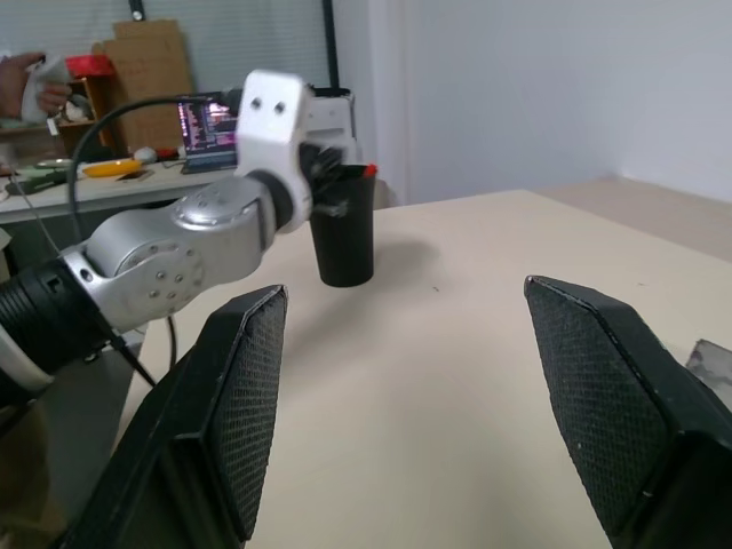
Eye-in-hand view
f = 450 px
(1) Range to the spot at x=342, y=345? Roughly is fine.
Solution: Around 14 in.
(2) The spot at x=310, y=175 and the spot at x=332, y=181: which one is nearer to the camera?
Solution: The spot at x=310, y=175.
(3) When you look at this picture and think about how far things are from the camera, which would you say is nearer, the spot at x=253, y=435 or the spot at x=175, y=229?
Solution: The spot at x=253, y=435.
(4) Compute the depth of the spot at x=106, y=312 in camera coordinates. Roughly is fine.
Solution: Around 9 in.
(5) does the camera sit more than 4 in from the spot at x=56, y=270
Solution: Yes.
